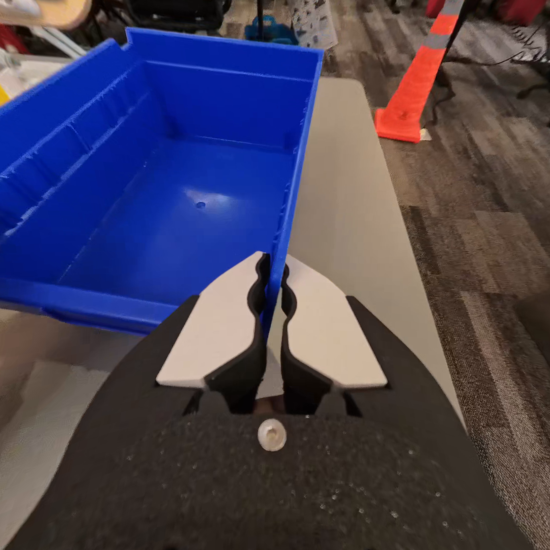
The range from the camera to the counter near <342, 208> is 29.7 cm.
The additional distance from the camera to the grey patterned carpet floor near <476, 208>, beyond the spot at <179, 276>, is 103.6 cm.
From where the picture was taken, the spot at <276, 130> is about 30.0 cm away.
Relative to the camera, the spot at <354, 107> is deeper than the spot at <347, 503> by 38.0 cm.
Relative to the camera, the spot at <451, 423> sits at a depth of 5.5 cm.
When the spot at <184, 392> and the spot at <123, 74> are compared by distance to the camera, the closer is the spot at <184, 392>.
distance from the counter near <342, 208> to the spot at <184, 392> is roughly 28.5 cm
